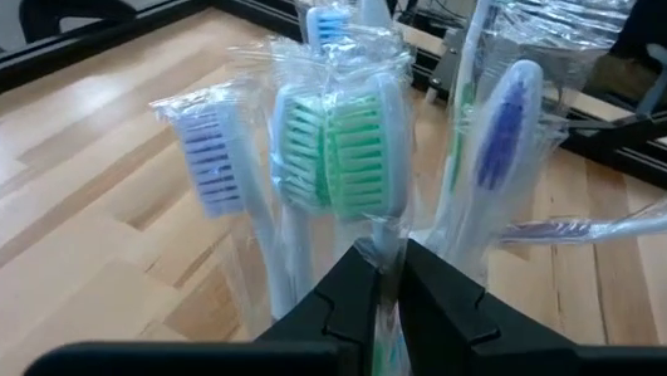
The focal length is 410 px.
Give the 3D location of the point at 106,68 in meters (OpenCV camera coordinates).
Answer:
(-0.217, -0.114, 0.395)

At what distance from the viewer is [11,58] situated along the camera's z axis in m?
0.35

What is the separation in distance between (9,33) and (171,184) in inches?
85.70

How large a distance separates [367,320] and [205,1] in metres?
0.56

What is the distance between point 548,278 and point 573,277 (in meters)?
0.03

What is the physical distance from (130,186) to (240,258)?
102mm

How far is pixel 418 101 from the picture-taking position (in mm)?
473

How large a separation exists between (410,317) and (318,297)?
2.5cm

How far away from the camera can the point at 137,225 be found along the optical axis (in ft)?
0.90

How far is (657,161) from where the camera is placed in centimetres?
44.8

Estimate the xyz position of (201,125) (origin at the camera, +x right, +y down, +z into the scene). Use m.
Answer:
(-0.031, -0.015, 0.098)

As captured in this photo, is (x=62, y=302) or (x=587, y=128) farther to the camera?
(x=587, y=128)

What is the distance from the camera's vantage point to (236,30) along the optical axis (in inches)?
19.94

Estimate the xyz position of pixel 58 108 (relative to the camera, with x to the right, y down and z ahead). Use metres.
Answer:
(-0.226, -0.065, 0.340)

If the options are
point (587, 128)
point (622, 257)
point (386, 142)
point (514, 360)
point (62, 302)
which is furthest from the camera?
point (587, 128)

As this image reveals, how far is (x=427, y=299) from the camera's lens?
0.243 feet

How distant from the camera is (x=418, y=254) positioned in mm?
92

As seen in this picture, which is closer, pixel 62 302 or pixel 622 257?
pixel 62 302

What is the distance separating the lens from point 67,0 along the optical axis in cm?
40.1

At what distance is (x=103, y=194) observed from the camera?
11.28 inches

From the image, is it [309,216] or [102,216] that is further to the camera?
[102,216]

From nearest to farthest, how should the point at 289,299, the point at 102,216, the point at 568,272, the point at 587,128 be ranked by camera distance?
the point at 289,299, the point at 102,216, the point at 568,272, the point at 587,128

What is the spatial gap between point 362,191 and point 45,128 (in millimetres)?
329
